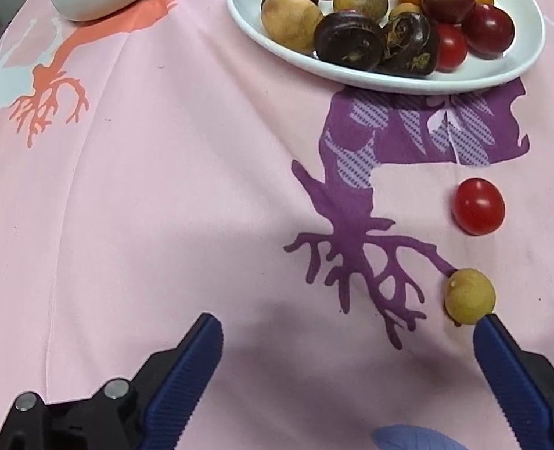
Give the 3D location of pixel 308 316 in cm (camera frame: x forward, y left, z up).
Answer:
(17.3, -1.5, -4.5)

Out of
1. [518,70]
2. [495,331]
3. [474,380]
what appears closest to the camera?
[495,331]

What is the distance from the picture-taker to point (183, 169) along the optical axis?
0.677 feet

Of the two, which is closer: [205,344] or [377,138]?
[205,344]

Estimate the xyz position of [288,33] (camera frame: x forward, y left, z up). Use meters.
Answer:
(0.188, -0.003, 0.111)

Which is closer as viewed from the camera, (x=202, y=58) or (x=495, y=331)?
(x=495, y=331)

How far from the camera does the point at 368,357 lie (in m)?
0.162

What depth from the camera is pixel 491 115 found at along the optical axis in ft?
0.655

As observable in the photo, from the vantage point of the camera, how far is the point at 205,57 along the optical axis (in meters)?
0.229

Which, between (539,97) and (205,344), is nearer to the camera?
(205,344)

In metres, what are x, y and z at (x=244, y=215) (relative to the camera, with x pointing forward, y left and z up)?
(0.193, 0.018, 0.005)

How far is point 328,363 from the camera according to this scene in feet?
0.537

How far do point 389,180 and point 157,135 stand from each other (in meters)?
0.147

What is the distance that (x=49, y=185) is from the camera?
0.702 feet

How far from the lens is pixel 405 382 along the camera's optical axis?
6.12 inches

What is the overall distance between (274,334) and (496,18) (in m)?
0.247

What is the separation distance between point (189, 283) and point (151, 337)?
36mm

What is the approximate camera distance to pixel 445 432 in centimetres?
14.3

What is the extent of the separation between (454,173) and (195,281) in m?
0.158

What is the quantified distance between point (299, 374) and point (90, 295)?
0.126 m

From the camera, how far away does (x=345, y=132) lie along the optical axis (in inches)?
8.07

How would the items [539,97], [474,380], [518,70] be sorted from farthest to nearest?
[539,97] > [518,70] > [474,380]

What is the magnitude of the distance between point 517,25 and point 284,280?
0.270 metres
